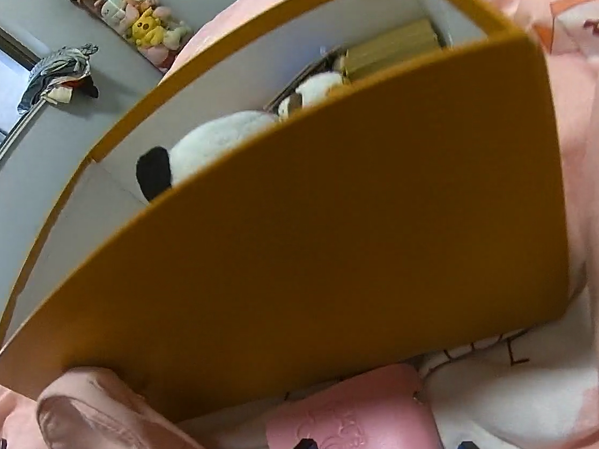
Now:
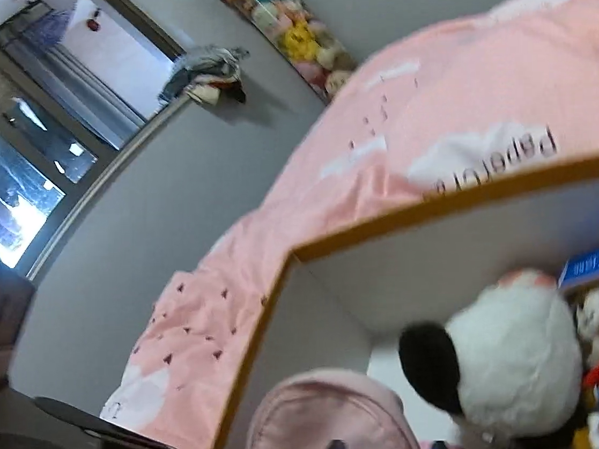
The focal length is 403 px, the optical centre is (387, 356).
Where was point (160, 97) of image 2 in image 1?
[19, 107]
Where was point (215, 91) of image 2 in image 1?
[68, 90]
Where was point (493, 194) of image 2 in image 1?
[209, 60]
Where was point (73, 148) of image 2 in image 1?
out of view
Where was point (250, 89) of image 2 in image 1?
[101, 83]
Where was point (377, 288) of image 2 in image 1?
hidden
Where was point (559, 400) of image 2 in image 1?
hidden
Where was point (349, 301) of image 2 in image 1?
[137, 188]
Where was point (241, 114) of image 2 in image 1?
[94, 108]
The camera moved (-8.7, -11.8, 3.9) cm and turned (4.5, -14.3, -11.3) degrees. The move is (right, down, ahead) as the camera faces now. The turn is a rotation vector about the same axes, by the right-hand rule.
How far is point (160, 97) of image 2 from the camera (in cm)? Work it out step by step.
In image 1: (19, 107)
Lens distortion: too large to triangulate
Estimated depth ≈ 125.3 cm
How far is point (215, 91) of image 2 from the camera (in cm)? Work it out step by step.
In image 1: (68, 90)
Lens distortion: too large to triangulate
Estimated depth ≈ 126.9 cm
